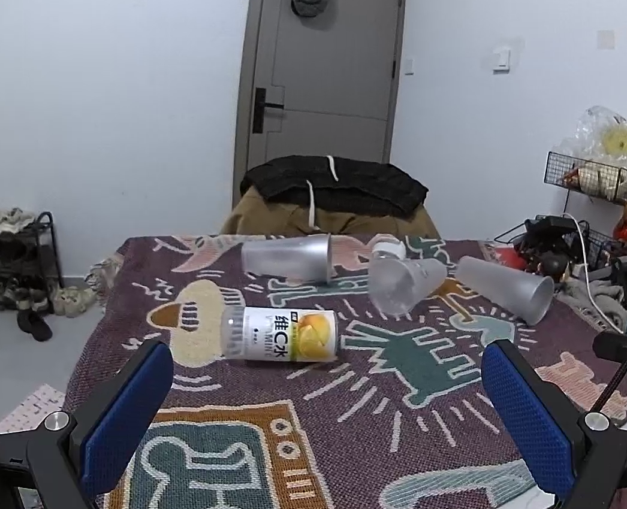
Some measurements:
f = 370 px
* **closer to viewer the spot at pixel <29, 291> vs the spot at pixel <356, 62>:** The spot at pixel <29, 291>.
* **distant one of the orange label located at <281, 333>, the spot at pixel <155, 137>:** The spot at pixel <155, 137>.
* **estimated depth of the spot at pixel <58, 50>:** 1.33 m.
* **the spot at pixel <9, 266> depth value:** 1.43 m.
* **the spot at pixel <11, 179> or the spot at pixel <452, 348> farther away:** The spot at pixel <11, 179>.
